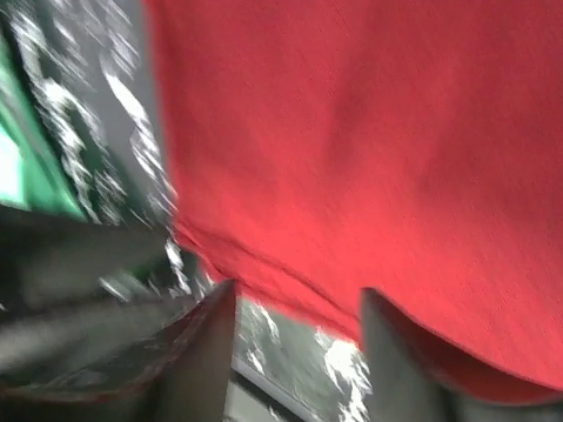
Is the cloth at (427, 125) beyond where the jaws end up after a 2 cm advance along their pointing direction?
yes
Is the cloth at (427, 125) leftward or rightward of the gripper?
For the cloth at (427, 125), it's right.
